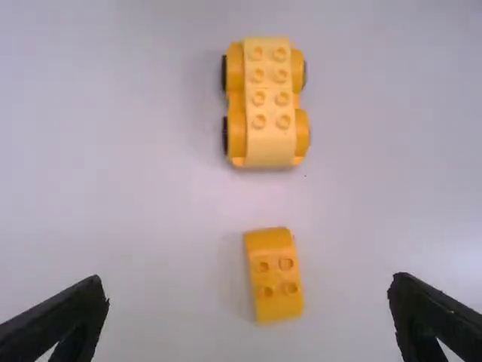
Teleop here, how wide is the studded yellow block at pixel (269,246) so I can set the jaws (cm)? 3 centimetres
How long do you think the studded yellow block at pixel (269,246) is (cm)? 6 centimetres
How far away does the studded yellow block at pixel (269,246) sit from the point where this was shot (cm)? 19 centimetres
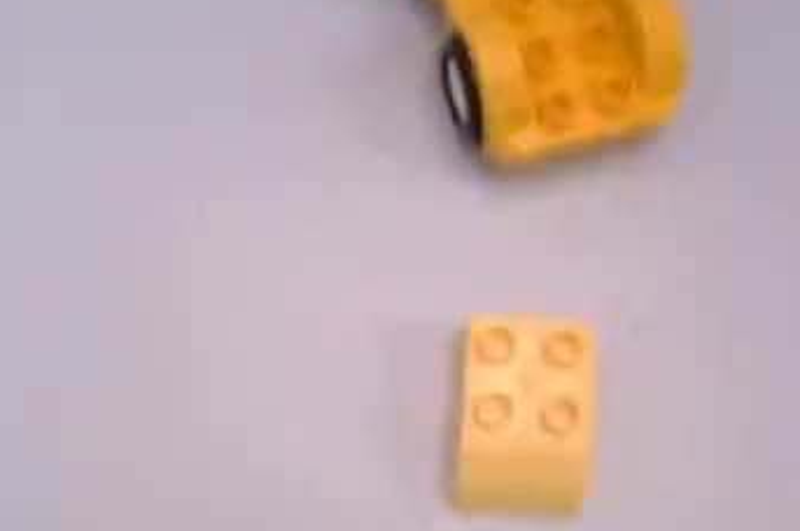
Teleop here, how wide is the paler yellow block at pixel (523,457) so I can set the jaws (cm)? 3 centimetres
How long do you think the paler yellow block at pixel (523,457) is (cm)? 5 centimetres
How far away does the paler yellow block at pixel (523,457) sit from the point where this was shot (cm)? 22 centimetres
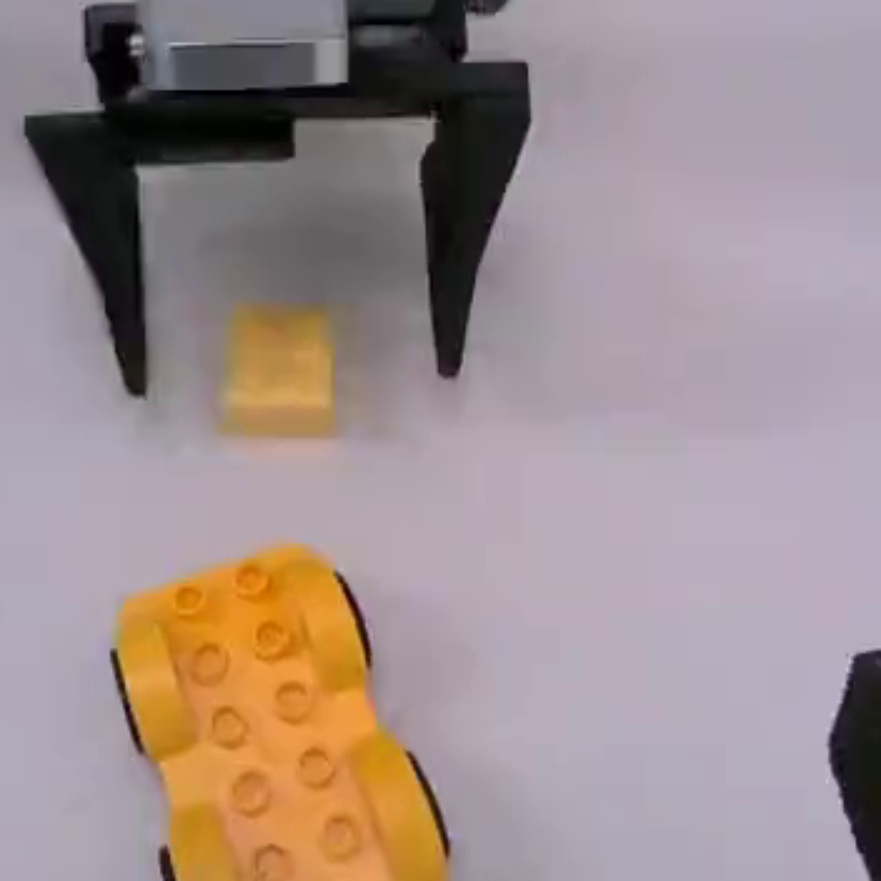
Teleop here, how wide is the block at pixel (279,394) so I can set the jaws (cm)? 3 centimetres
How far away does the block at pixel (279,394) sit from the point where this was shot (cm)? 29 centimetres
